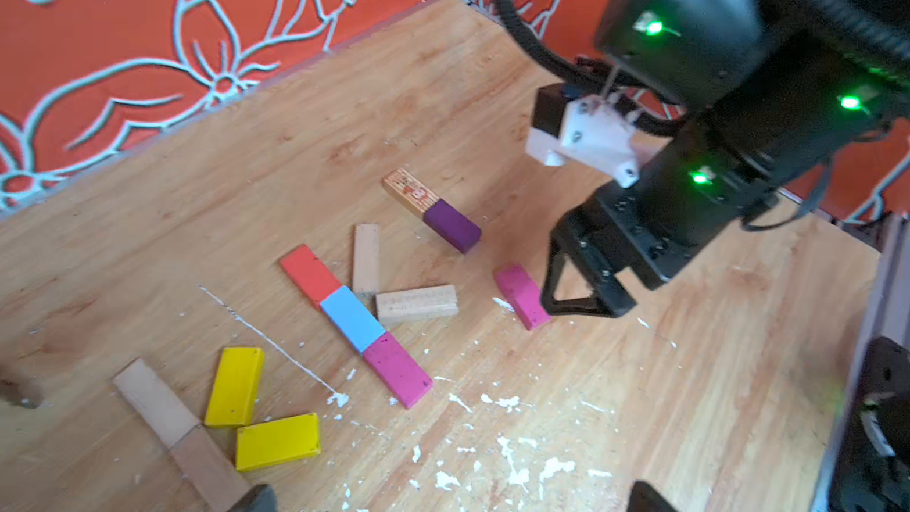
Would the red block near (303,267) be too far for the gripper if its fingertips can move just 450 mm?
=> no
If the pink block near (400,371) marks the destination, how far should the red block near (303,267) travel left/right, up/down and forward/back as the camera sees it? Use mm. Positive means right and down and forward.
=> [+98, +84, -41]
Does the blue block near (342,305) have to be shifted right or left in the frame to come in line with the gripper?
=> right
